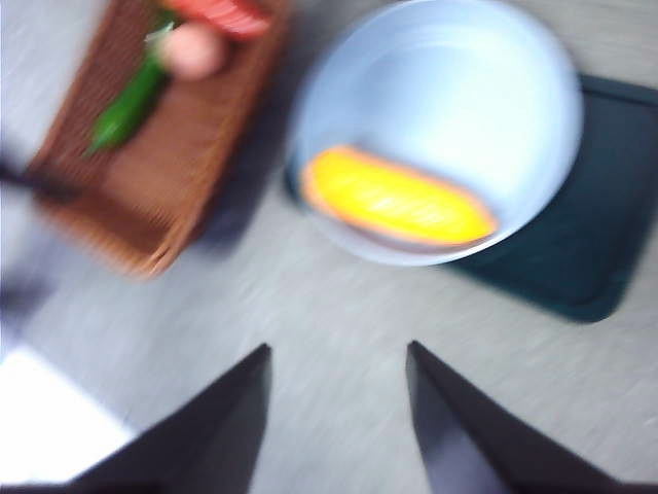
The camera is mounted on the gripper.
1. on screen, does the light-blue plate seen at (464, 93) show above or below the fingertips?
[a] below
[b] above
b
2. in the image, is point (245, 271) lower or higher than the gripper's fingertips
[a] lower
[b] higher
b
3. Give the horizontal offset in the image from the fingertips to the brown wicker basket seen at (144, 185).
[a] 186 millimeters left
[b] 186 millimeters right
a
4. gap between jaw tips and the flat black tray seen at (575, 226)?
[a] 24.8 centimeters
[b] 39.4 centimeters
a
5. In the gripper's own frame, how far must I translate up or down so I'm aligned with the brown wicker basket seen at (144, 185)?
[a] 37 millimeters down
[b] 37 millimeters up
a
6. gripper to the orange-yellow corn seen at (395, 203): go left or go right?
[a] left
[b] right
b
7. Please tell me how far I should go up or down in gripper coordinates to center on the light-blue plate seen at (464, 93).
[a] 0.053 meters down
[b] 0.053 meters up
b
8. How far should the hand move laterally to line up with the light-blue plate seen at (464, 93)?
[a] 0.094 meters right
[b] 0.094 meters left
a
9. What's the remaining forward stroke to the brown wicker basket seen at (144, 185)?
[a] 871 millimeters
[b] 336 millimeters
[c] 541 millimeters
b
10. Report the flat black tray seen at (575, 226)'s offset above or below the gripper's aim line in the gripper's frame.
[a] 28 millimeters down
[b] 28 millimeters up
a
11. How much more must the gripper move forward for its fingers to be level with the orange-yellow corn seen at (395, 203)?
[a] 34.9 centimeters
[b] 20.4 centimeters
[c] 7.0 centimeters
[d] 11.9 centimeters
b
